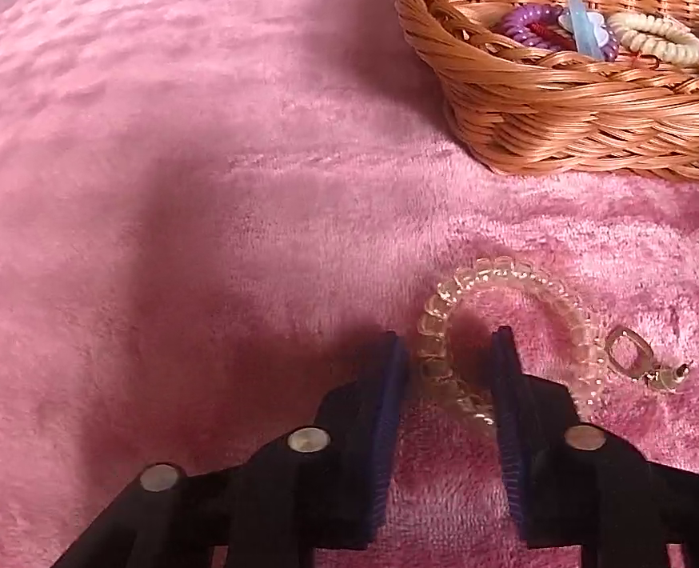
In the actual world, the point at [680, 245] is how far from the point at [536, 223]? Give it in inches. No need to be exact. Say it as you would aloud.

Two inches

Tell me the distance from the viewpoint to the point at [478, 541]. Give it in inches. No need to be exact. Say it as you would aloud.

Four inches

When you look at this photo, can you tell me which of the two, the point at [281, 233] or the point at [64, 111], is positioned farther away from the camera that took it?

The point at [64, 111]

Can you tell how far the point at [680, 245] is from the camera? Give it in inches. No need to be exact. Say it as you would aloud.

Six inches

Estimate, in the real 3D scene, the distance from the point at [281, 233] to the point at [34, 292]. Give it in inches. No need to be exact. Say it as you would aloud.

Three inches

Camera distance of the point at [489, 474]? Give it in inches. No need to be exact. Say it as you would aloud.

Four inches

